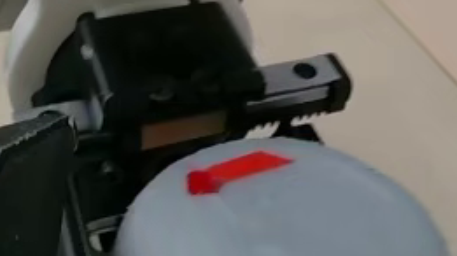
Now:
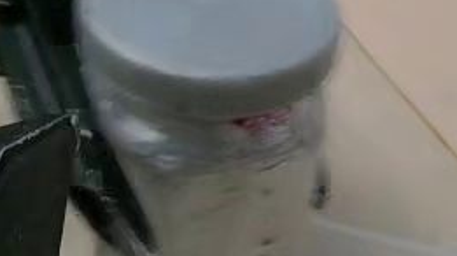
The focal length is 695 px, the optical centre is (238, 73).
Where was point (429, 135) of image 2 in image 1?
out of view
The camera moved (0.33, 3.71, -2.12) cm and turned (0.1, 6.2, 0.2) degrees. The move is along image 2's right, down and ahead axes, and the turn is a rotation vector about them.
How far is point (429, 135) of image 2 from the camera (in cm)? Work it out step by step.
Match in image 1: out of view, so can't triangulate
Depth by eye ≈ 39.8 cm
